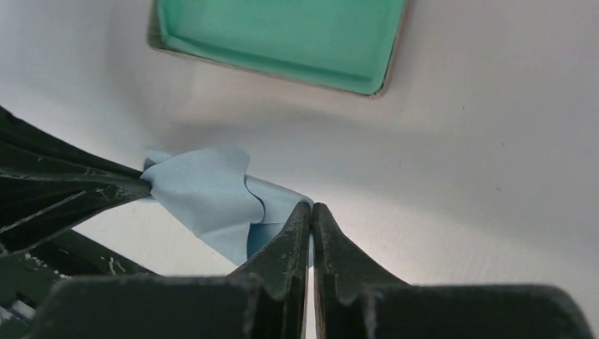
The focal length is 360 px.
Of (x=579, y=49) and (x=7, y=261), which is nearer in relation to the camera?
(x=579, y=49)

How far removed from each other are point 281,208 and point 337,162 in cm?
5.6

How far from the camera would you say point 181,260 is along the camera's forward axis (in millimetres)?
265

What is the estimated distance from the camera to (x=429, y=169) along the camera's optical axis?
7.66 inches

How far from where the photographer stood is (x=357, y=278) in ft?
0.243

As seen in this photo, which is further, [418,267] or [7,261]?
[7,261]

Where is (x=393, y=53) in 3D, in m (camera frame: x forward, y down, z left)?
(0.191, -0.063, -0.050)

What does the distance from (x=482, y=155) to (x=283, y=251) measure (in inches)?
5.45

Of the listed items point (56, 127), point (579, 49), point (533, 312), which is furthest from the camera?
point (56, 127)

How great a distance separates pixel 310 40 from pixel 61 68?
213 millimetres

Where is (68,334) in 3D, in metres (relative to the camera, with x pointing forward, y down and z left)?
(0.031, 0.014, 0.020)

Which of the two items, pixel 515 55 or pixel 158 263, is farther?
pixel 158 263

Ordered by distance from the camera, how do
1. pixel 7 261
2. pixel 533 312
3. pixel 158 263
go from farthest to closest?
pixel 7 261, pixel 158 263, pixel 533 312

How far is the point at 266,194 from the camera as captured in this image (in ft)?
0.573

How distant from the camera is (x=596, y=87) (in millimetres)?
162

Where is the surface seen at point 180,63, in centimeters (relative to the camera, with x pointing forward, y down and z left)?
(25.0, -7.3, 8.1)

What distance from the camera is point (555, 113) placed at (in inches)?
6.68

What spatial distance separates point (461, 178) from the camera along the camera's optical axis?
0.619 feet

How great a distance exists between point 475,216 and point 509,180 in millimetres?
25

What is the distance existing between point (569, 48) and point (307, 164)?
14.8 cm

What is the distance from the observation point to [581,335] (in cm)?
3.0

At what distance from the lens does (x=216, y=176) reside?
0.185 meters

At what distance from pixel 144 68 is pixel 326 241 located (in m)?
0.223
